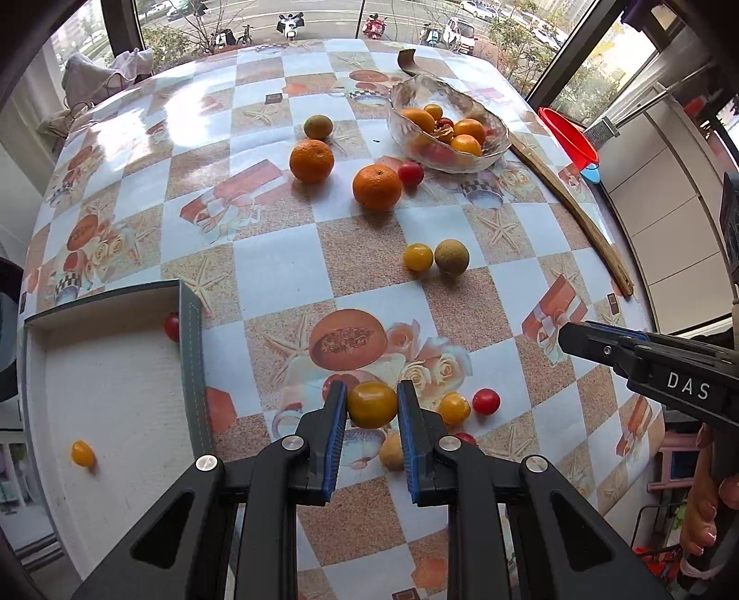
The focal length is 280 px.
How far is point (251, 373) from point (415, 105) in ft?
1.02

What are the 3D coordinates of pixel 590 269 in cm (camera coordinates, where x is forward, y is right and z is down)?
(25.9, 25.6, -5.4)

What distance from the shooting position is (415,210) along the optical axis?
23.0 centimetres

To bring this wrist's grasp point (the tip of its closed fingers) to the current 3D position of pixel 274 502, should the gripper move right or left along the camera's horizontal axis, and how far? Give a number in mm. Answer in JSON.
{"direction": "left", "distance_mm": 23}

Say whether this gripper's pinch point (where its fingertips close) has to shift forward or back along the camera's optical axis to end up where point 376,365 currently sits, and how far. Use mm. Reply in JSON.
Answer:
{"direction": "forward", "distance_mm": 61}

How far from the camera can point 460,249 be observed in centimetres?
19.9

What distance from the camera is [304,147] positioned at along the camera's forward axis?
0.19 meters

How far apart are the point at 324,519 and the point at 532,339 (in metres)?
0.22

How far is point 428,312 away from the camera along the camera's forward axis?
208 mm

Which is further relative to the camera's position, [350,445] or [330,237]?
[330,237]

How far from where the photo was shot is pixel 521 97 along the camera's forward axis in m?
0.34

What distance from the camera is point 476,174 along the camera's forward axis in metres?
0.26

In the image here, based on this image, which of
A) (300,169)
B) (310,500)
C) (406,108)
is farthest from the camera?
(406,108)

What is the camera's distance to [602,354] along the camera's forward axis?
0.379 feet

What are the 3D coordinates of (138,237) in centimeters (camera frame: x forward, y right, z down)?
(18.0, -20.5, -6.8)

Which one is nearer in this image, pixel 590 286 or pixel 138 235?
pixel 138 235

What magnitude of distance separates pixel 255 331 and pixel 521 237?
251mm

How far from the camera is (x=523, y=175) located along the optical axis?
0.28 metres

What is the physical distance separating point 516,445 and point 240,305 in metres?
0.24

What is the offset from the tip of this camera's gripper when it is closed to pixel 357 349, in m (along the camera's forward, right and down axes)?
(0.061, -0.010, -0.012)

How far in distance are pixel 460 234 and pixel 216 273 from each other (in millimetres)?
201

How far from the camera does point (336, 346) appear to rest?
0.19 metres

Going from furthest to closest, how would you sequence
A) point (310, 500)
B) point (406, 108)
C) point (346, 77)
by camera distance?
point (346, 77), point (406, 108), point (310, 500)

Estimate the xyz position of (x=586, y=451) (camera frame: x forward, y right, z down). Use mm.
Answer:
(201, 214, 136)

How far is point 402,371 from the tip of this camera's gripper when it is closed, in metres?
0.07

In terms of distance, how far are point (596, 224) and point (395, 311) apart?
32.1cm
